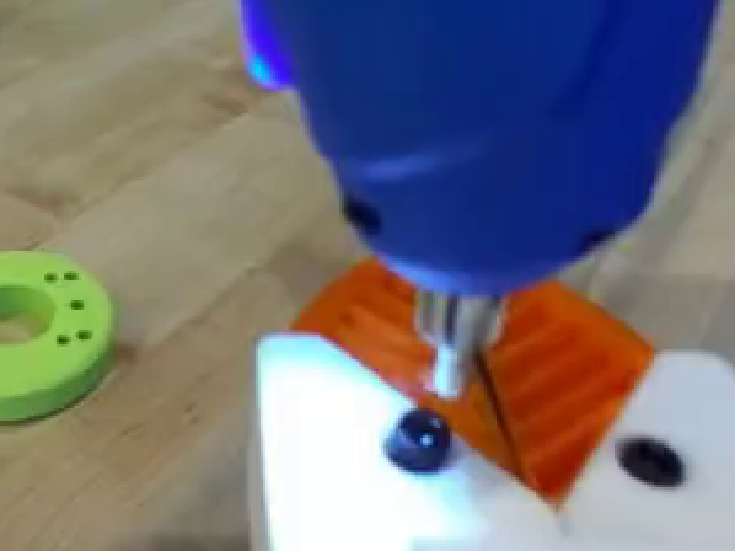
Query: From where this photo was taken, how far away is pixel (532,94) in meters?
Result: 0.111
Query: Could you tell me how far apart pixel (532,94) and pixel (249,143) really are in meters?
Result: 0.428
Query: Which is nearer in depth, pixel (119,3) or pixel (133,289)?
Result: pixel (133,289)
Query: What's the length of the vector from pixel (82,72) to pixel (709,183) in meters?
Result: 0.392
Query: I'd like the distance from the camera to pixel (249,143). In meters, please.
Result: 0.526
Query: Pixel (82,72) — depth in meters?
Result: 0.560
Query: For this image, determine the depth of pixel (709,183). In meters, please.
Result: 0.571
